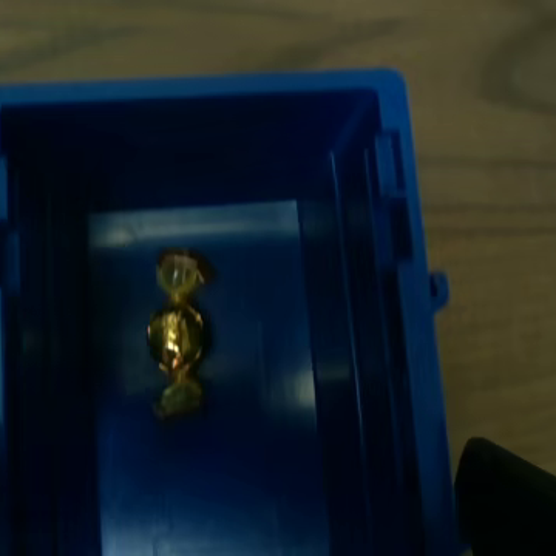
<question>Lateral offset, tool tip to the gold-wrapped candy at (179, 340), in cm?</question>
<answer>Left 1.6 cm</answer>
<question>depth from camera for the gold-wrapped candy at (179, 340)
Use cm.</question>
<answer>17.3 cm</answer>
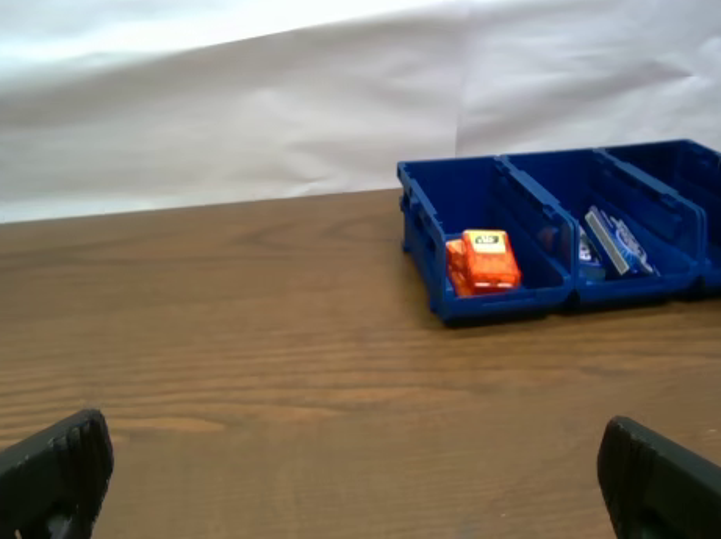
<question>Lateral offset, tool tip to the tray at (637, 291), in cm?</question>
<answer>Right 20.6 cm</answer>
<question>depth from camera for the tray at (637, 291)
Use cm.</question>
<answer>38.5 cm</answer>
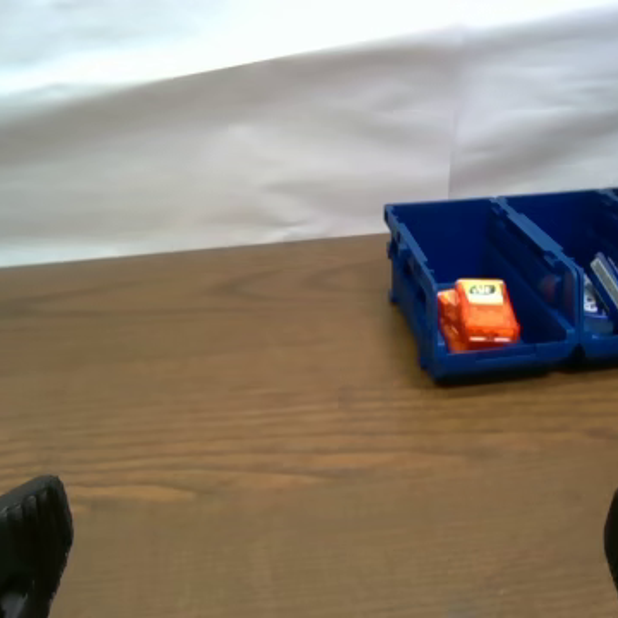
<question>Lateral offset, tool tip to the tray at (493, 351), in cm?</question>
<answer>Right 9.5 cm</answer>
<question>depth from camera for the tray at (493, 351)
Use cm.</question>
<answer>37.4 cm</answer>
